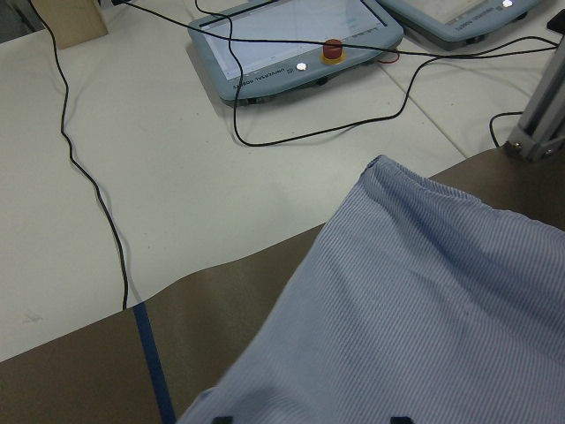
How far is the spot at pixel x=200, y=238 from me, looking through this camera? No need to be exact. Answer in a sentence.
The spot at pixel x=200, y=238 sits about 49 cm away.
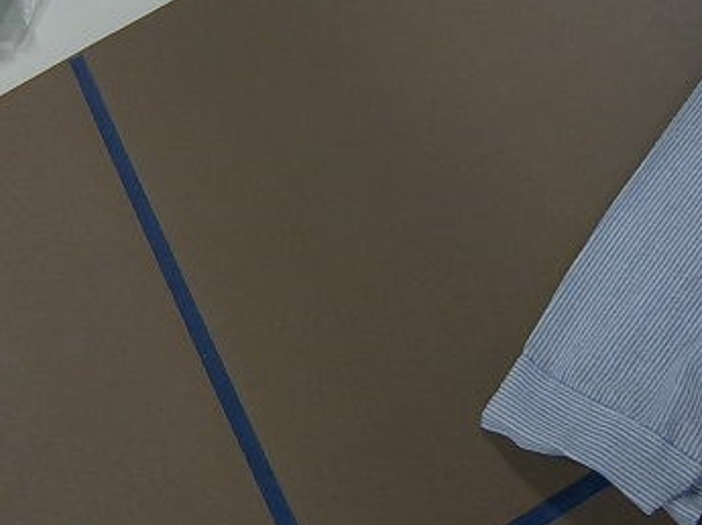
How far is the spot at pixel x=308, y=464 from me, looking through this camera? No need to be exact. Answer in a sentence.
The spot at pixel x=308, y=464 sits about 51 cm away.
